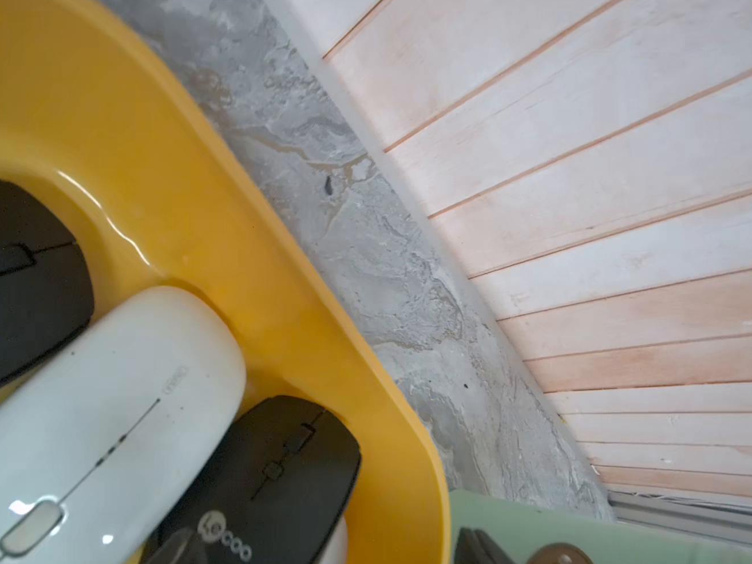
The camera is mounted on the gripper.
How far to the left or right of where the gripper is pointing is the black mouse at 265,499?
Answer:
Left by 1.0 in
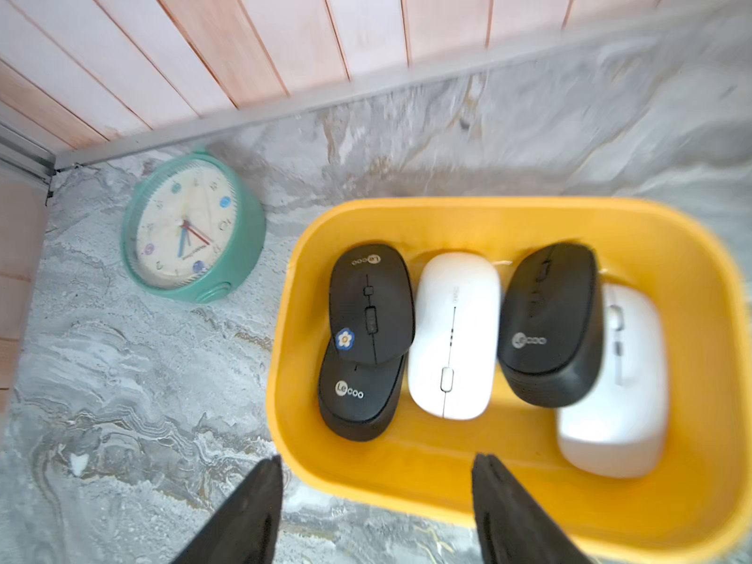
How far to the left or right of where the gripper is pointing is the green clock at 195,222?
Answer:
Left by 6.2 in
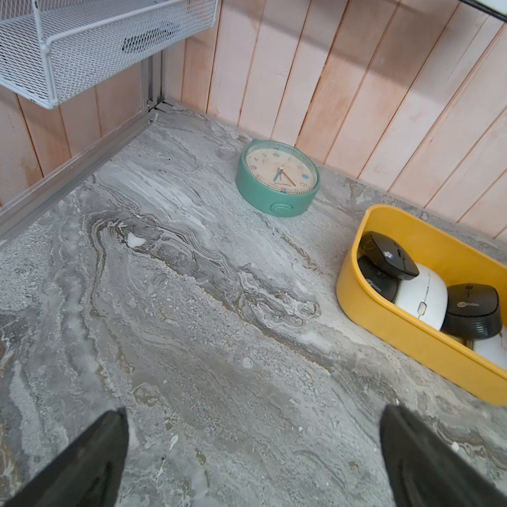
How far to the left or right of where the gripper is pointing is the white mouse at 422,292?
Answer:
Right by 7.7 in
